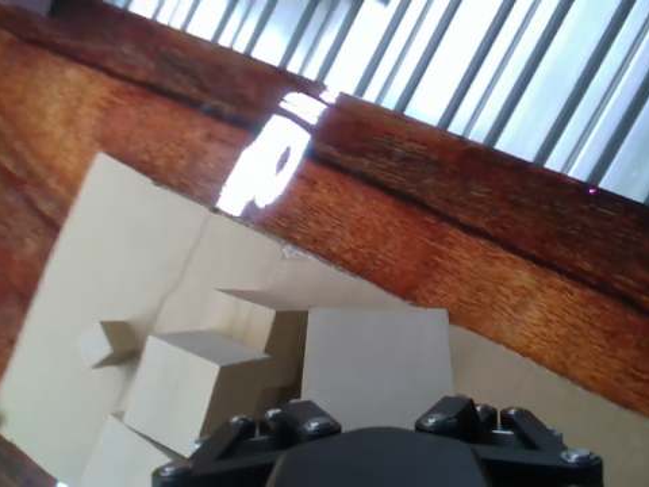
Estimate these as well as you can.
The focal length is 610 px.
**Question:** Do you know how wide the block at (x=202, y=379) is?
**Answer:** about 2.9in

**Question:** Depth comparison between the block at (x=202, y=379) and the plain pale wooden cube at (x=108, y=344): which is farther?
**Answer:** the plain pale wooden cube

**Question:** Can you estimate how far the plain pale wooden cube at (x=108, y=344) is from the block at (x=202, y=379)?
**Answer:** about 7.3in

